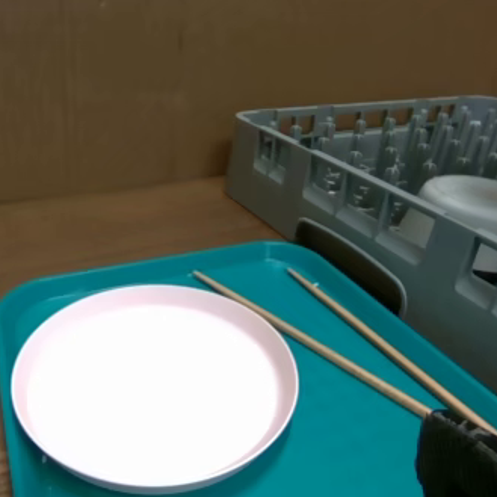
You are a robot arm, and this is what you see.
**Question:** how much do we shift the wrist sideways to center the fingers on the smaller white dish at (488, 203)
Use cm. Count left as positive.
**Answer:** -25.5

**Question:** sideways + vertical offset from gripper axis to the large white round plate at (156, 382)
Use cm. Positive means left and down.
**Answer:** (2.0, 15.4)

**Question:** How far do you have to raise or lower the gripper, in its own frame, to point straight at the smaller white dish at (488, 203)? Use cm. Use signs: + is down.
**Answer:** 6.9

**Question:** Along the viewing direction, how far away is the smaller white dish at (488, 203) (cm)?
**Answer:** 41.1

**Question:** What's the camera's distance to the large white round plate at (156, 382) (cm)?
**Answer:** 33.6

